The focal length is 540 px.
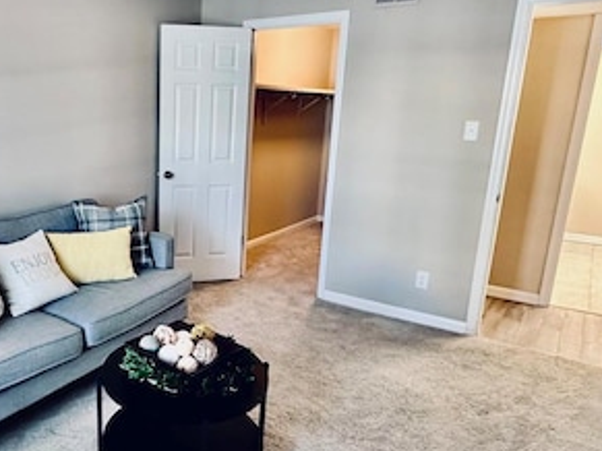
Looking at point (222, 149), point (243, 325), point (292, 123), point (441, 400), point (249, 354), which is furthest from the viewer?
point (292, 123)

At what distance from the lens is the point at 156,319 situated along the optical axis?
298 cm

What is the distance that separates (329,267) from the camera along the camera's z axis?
433 cm

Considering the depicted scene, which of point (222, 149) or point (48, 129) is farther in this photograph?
point (222, 149)

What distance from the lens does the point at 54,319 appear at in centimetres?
239

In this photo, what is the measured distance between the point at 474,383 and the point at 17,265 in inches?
101

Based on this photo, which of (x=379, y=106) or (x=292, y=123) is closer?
(x=379, y=106)

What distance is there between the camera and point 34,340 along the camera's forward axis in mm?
2154

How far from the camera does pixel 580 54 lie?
14.7 ft

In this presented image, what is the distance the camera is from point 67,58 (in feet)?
10.6

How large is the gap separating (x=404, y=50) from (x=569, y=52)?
1.35m

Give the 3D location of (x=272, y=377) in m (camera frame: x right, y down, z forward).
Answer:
(-0.19, 0.85, 3.05)

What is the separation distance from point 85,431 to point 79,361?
32 cm

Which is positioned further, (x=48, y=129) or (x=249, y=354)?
(x=48, y=129)

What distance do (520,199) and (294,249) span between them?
2.08 m

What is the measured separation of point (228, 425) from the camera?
2401mm

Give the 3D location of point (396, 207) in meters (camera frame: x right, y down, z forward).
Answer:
(0.60, -0.12, 4.09)

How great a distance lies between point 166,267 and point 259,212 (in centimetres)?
263

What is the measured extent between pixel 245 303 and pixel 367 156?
54.9 inches

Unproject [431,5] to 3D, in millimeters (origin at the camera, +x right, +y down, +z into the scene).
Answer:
(759, -1405, 3787)

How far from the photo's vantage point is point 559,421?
304 centimetres

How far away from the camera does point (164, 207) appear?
428cm

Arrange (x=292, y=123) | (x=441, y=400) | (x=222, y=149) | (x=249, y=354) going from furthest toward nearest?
1. (x=292, y=123)
2. (x=222, y=149)
3. (x=441, y=400)
4. (x=249, y=354)
